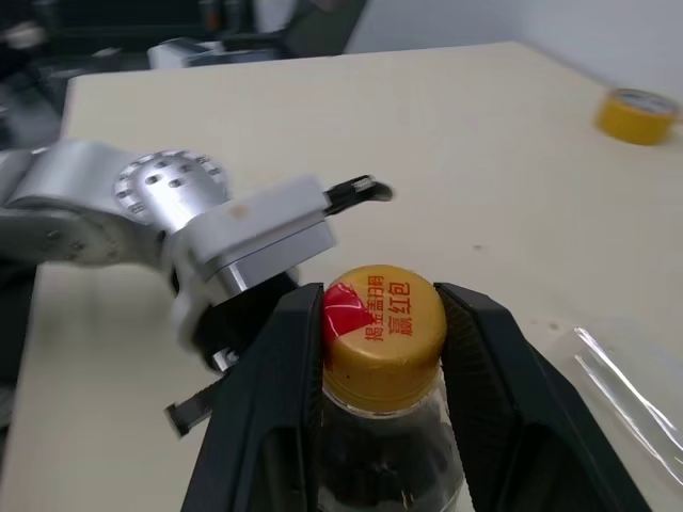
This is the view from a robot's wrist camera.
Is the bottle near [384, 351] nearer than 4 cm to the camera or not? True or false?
false
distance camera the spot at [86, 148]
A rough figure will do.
23 cm
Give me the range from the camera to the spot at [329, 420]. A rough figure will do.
9 cm
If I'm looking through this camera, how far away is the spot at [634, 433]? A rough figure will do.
25 cm
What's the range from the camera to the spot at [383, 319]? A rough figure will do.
9 cm
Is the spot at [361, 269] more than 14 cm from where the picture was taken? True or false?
false
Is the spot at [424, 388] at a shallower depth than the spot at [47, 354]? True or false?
true
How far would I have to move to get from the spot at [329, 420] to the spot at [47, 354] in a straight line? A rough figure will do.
25 cm
